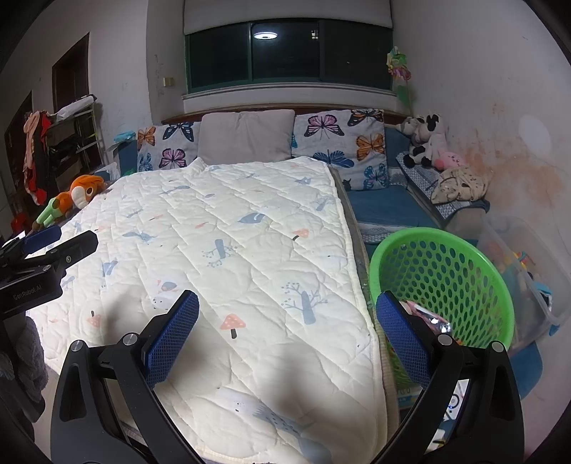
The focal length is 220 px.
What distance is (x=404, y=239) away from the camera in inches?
12.90

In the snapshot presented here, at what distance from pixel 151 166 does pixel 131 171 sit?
36.0 cm

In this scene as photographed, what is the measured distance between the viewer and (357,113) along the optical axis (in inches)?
43.10

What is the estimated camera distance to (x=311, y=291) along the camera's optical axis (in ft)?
0.836

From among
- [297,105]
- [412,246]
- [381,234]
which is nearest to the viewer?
[412,246]

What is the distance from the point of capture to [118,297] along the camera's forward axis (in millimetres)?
235

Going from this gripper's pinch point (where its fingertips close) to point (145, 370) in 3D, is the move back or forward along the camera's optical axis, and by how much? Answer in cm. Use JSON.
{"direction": "back", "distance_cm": 7.7}

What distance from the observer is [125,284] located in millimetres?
257

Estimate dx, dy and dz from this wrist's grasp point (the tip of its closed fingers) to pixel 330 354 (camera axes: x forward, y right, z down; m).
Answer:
(0.059, 0.041, 0.085)

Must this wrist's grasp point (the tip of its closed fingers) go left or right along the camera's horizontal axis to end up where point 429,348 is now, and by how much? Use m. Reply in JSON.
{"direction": "right", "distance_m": 0.050}

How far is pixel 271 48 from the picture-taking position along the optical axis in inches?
60.79

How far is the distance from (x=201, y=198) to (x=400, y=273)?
0.449m

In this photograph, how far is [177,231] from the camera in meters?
0.366

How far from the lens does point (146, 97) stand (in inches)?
47.73

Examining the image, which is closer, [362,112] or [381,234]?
[381,234]

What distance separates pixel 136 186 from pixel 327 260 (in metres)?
0.620

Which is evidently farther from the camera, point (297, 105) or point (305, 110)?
point (297, 105)

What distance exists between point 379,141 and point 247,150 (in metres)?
0.765

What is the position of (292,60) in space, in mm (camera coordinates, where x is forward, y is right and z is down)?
(1607, 47, -1592)

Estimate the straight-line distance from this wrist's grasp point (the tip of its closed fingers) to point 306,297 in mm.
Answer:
127

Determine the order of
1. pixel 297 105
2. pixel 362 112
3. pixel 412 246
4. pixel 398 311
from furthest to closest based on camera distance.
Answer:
pixel 297 105 → pixel 362 112 → pixel 412 246 → pixel 398 311

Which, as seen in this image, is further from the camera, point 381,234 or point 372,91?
point 372,91

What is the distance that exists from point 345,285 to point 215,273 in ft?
0.564

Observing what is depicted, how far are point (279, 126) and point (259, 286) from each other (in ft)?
3.555

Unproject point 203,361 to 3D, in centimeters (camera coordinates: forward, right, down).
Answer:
(18.0, -8.4, 13.1)

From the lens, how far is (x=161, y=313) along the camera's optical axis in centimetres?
22.2

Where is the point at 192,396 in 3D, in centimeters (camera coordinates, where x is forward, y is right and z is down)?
(14.7, -8.8, 15.4)
